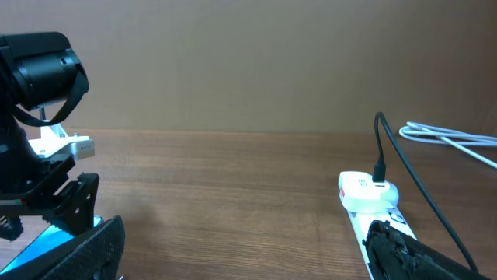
Q1. Making a two-panel strip of the white plug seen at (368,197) and the phone arranged as they are in the photo, which panel goes on the right, the phone or the white plug? Format: JSON
A1. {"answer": "the white plug"}

Q2. If this photo were rotated 90 degrees counterclockwise, would the phone be above or below the white plug? Format: JSON
A2. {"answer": "below"}

